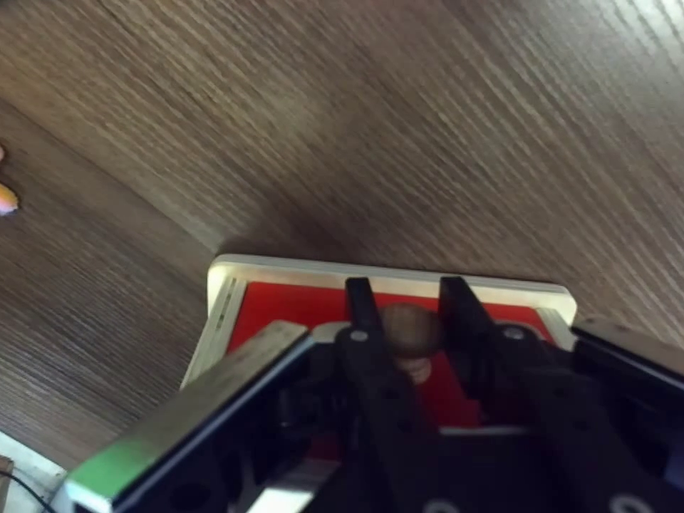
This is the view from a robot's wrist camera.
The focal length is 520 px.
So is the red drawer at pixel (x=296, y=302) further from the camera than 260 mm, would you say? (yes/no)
No
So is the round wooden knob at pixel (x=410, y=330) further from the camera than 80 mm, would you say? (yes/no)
Yes
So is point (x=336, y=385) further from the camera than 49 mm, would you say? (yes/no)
Yes
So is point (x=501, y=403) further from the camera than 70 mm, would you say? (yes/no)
Yes
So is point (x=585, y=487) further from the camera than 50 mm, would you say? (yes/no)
Yes
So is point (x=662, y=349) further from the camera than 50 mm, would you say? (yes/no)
Yes
